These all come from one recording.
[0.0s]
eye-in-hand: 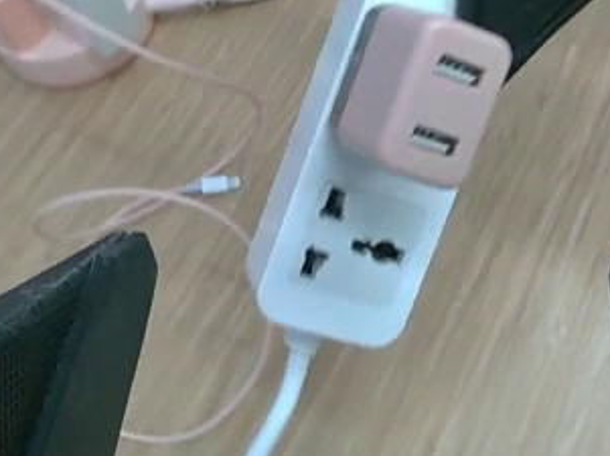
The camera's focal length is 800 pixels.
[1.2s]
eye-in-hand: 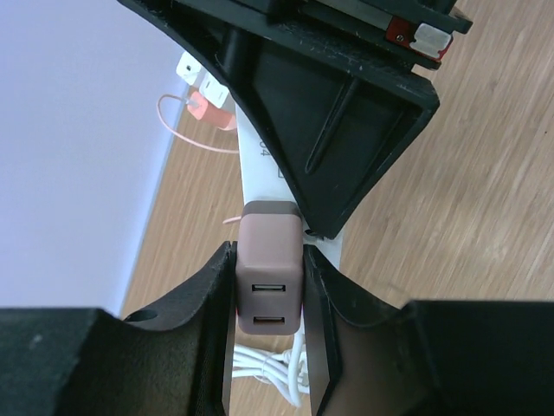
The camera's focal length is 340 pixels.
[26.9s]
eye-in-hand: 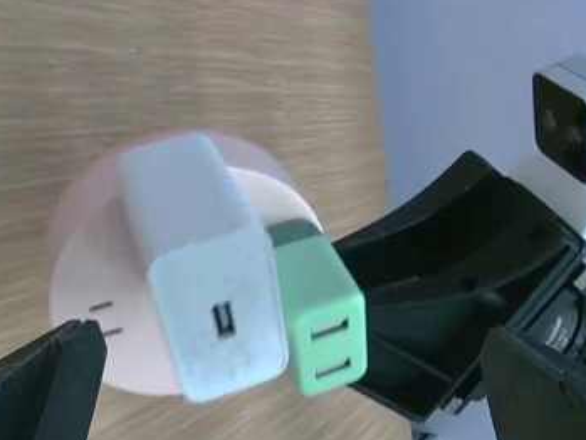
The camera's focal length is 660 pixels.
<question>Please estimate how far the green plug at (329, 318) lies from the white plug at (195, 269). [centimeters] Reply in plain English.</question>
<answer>The real-world distance between the green plug at (329, 318) and the white plug at (195, 269) is approximately 5.3 cm.</answer>
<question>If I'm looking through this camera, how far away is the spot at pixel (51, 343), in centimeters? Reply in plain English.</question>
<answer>Judging by eye, the spot at pixel (51, 343) is 13.1 cm from the camera.</answer>
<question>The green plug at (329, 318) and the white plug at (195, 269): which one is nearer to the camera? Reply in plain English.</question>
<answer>Of the green plug at (329, 318) and the white plug at (195, 269), the one in front from the camera's view is the white plug.</answer>
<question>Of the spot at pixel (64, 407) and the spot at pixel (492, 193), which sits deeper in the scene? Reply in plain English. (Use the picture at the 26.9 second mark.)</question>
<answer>Seen from the camera, of the spot at pixel (64, 407) and the spot at pixel (492, 193) the further one is the spot at pixel (492, 193).</answer>
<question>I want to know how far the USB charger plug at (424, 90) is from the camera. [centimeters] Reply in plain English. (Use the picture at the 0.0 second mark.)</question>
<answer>The USB charger plug at (424, 90) has a depth from the camera of 18.3 cm.</answer>
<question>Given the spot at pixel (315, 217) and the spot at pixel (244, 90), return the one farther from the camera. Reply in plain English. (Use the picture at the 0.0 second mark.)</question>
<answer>Between the spot at pixel (315, 217) and the spot at pixel (244, 90), the one lying at greater depth is the spot at pixel (244, 90).</answer>
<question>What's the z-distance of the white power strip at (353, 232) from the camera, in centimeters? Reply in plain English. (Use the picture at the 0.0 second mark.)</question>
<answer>The camera sees the white power strip at (353, 232) at a depth of 23.4 cm.</answer>
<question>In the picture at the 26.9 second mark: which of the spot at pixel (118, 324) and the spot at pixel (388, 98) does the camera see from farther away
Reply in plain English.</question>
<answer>Of the spot at pixel (118, 324) and the spot at pixel (388, 98), the more distant from the viewpoint is the spot at pixel (388, 98).</answer>
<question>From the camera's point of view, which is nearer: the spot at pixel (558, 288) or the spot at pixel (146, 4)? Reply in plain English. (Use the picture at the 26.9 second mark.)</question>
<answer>Between the spot at pixel (558, 288) and the spot at pixel (146, 4), the lens is nearest to the spot at pixel (558, 288).</answer>
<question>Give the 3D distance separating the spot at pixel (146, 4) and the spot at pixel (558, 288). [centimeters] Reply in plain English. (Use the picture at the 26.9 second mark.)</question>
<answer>As the crow flies, the spot at pixel (146, 4) to the spot at pixel (558, 288) is 29.0 cm.</answer>
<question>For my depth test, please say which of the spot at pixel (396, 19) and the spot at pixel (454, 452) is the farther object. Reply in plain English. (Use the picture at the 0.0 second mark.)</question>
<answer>Of the spot at pixel (396, 19) and the spot at pixel (454, 452), the one sitting further away is the spot at pixel (454, 452).</answer>
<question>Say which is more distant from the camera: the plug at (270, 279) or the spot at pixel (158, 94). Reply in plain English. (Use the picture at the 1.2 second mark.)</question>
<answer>Of the plug at (270, 279) and the spot at pixel (158, 94), the more distant from the viewpoint is the spot at pixel (158, 94).</answer>
